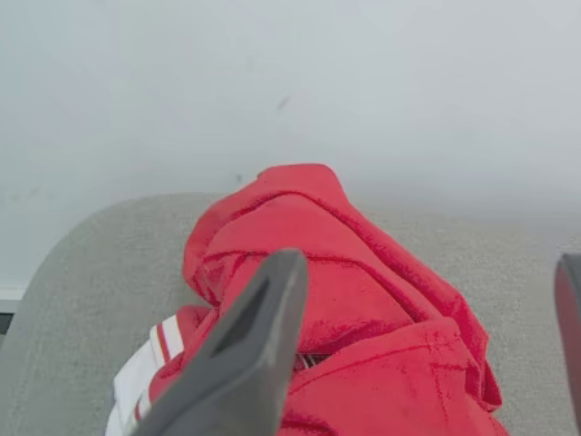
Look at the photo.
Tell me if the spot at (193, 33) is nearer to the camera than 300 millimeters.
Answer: no
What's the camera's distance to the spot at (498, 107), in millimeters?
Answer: 536 millimeters
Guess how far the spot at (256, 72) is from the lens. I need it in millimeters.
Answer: 538 millimeters
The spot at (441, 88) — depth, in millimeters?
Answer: 531 millimeters
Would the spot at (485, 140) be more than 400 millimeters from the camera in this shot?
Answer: yes
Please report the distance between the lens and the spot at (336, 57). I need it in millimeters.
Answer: 523 millimeters
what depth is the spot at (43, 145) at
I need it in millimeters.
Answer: 603 millimeters
